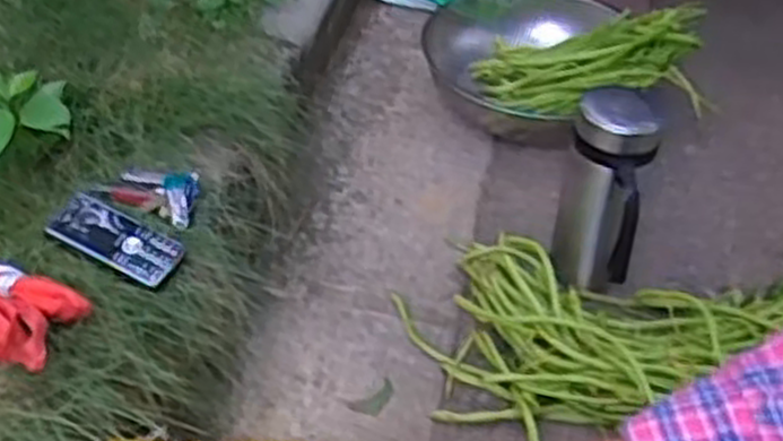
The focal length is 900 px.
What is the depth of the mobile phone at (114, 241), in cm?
85.9
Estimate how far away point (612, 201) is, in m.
0.88
